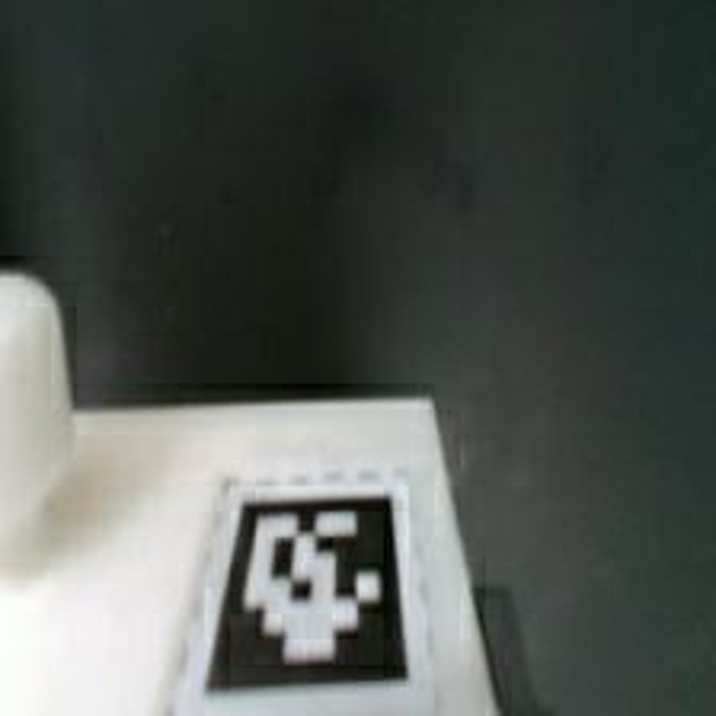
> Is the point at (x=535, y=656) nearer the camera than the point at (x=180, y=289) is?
No.
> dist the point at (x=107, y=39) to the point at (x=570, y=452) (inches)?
5 in.
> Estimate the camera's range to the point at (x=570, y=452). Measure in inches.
6 in.
